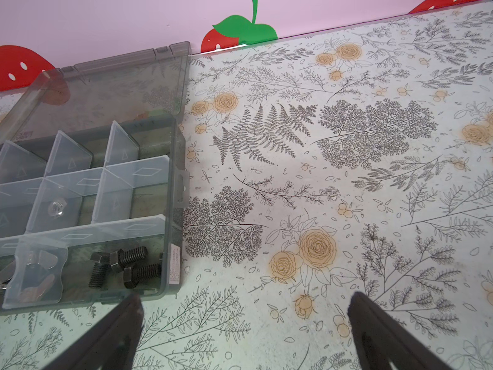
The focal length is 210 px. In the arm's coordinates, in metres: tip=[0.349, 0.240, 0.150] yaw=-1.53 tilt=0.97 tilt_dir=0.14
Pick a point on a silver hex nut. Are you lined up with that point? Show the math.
Silver hex nut: at (56, 209)
Going straight down, the gripper lands at: (264, 305)
Error right in the picture ≈ -0.237 m
Error up in the picture ≈ 0.096 m
Picture right, in the arm's axes = (cos(yaw), sin(yaw)) = (cos(-1.53), sin(-1.53)) = (0.041, -0.999)
Picture up, in the arm's axes = (-sin(yaw), cos(yaw)) = (0.999, 0.041)
Move = error right * picture right + error up * picture up = -0.237 * (0.041, -0.999) + 0.096 * (0.999, 0.041) = (0.086, 0.241) m
Target = tip + move = (0.349, 0.240) + (0.086, 0.241) = (0.435, 0.481) m
Length of the move = sqrt(0.086^2 + 0.241^2) = 0.256 m
Lined up (within 0.02 m)? 0.256 >= 0.02, so no
